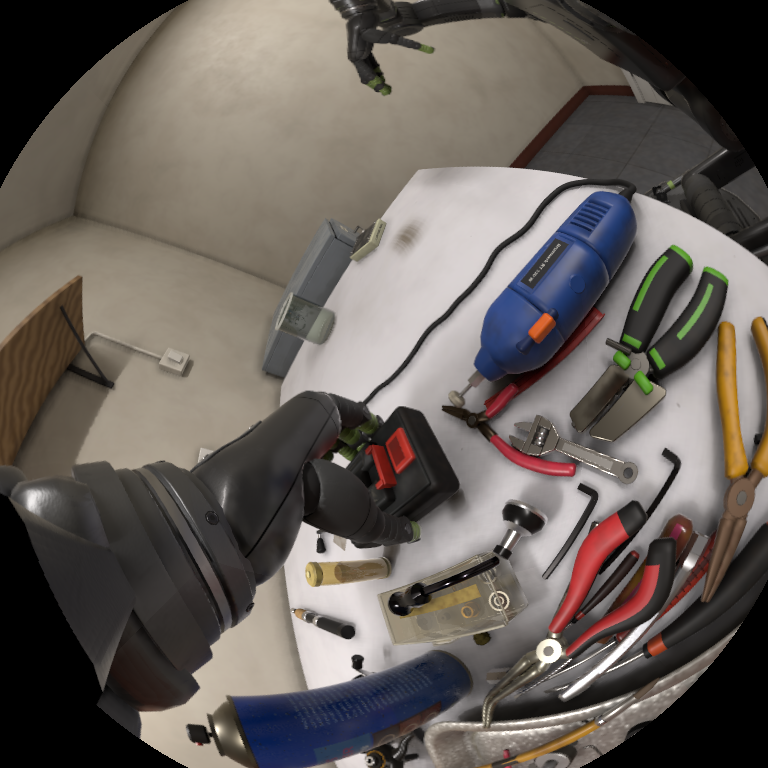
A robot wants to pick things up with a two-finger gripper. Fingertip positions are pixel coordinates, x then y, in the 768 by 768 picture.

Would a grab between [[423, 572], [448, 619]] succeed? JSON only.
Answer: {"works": true}

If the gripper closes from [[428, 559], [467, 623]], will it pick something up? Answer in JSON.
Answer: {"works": true}

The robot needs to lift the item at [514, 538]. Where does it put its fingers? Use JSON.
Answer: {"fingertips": [[465, 543], [478, 621]]}

